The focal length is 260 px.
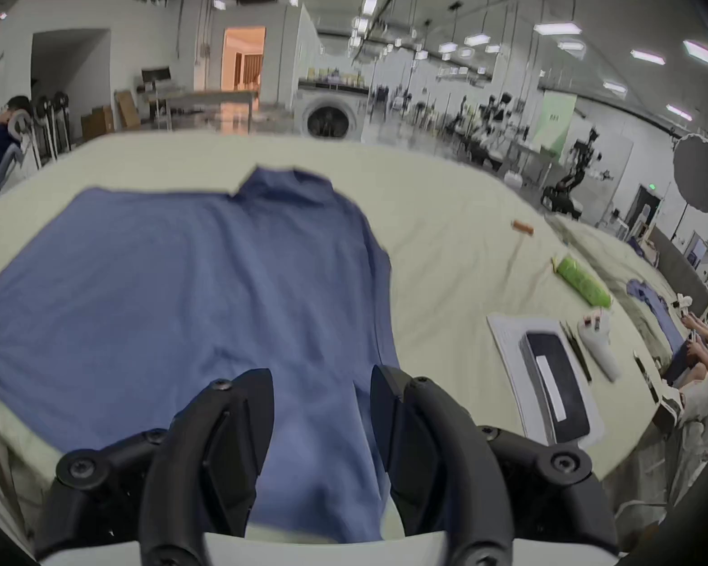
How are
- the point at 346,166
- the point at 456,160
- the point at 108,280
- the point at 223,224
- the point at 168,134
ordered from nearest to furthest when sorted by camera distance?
the point at 108,280, the point at 223,224, the point at 346,166, the point at 168,134, the point at 456,160

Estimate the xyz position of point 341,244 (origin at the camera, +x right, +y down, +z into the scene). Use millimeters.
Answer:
(-19, -57, 374)

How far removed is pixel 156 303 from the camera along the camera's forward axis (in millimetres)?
236

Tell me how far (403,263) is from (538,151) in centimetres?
517.4

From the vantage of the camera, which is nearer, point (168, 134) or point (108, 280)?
point (108, 280)

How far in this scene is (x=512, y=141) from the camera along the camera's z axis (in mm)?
3883

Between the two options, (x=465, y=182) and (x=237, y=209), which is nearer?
(x=237, y=209)

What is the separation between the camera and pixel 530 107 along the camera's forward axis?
461.6cm

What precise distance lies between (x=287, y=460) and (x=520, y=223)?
2.381 feet

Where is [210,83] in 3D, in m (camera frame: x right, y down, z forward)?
(-3.617, -5.154, 4.523)

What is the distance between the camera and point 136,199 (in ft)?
1.196

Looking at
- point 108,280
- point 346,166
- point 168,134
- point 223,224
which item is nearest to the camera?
point 108,280

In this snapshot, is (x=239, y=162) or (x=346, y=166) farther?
(x=346, y=166)

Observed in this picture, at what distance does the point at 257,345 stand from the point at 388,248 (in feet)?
0.825

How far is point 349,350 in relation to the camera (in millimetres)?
248

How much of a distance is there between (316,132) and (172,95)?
124.3cm

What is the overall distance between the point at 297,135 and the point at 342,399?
7.026ft

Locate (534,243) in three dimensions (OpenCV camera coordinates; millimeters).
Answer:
(469, -89, 556)

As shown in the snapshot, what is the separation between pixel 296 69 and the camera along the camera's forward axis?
4.839 metres

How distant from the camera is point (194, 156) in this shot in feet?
1.905

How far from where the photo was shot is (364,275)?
1.083ft

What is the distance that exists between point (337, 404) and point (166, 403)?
0.154m

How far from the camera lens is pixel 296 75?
4.990 metres
